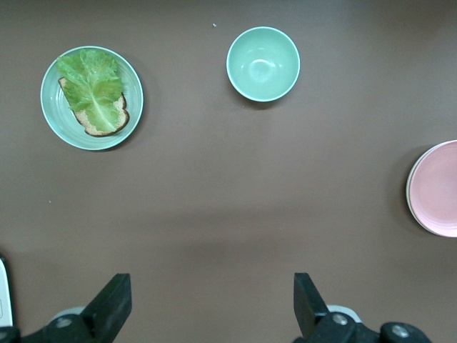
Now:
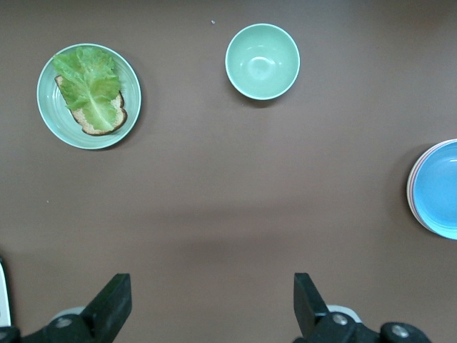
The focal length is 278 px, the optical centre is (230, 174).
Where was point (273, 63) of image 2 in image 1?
[274, 65]
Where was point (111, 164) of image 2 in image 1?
[113, 165]
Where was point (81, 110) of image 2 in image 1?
[84, 111]
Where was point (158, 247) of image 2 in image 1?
[159, 247]
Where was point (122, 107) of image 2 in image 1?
[124, 109]
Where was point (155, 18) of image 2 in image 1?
[157, 21]
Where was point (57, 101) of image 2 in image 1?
[60, 102]
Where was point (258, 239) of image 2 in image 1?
[258, 239]
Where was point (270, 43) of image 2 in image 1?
[270, 46]
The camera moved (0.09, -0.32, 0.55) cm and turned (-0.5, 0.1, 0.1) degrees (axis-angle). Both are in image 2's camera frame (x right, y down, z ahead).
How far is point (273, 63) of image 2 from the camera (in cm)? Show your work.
Same point in image 1: (274, 65)
Lens distortion: small
Without the rotation = (274, 65) rotated by (0.5, -0.1, -0.1) degrees = (273, 62)
Parallax in y = 62 − 63 = -1 px, too small to triangulate
Depth by eye ≈ 53.6 cm
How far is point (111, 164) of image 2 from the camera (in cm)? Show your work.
Same point in image 1: (113, 165)
Lens distortion: small
Without the rotation = (113, 165) rotated by (0.5, -0.1, -0.1) degrees = (112, 163)
Parallax in x = 112 − 111 = 1 px, too small to triangulate
Depth by eye ≈ 56.5 cm
